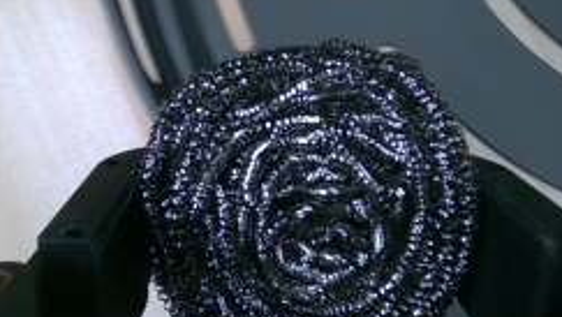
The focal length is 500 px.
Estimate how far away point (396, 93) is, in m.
0.07
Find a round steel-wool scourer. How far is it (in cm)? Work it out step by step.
Pixel: (311, 195)
Opposite edges: (157, 233), (475, 190)
Size in the image = sqrt((475 - 157)^2 + (233 - 190)^2) = 321 px
Actual size ≈ 4.5 cm
Distance = focal length * actual size / size in the image = 500 * 4.5 / 321 = 7.0 cm
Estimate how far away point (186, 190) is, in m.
0.07
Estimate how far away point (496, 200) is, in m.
0.07
